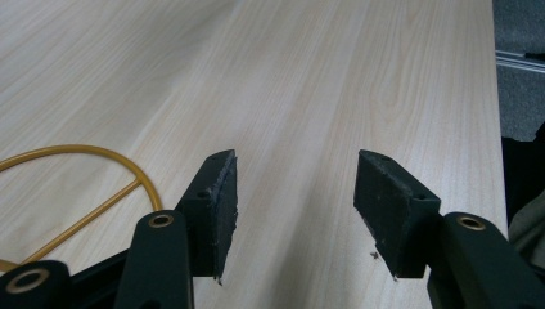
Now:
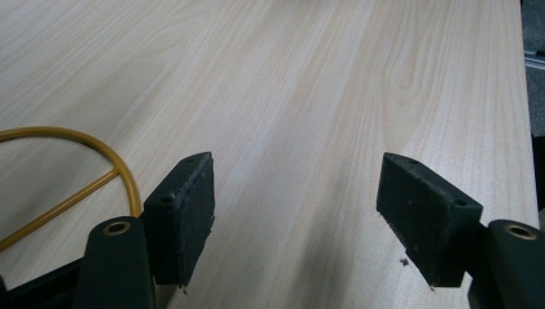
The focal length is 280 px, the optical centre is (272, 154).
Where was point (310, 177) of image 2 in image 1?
[307, 189]
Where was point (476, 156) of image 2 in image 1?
[453, 167]
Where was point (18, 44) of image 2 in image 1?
[37, 71]
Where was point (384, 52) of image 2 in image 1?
[372, 72]
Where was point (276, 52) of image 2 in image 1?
[274, 74]
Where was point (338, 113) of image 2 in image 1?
[331, 131]
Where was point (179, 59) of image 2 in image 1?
[185, 83]
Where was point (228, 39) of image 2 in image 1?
[229, 62]
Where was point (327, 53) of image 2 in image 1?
[320, 74]
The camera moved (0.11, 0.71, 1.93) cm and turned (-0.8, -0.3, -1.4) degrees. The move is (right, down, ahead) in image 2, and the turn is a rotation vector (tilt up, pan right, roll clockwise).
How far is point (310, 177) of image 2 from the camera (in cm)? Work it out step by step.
In image 1: (307, 189)
Lens distortion: small
With the camera's turn undone = (307, 189) rotated by (0.8, 0.3, 1.4) degrees = (308, 186)
Disparity in y = 186 − 177 = 9 px, too small to triangulate
Depth by eye ≈ 14.9 cm
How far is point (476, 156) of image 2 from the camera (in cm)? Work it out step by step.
In image 1: (453, 167)
Lens distortion: small
With the camera's turn undone = (453, 167) rotated by (0.8, 0.3, 1.4) degrees = (455, 168)
Disparity in x = 455 − 476 = -21 px
Pixels from centre = 455 − 272 = 183 px
Depth = (focal length × move right − pixels from centre × move ahead) / disparity = (280 × 0.11 − 183 × 1.93) / (-21) = (30.8 − 353.19) / (-21) = -322.39 / (-21) = 15.4 cm
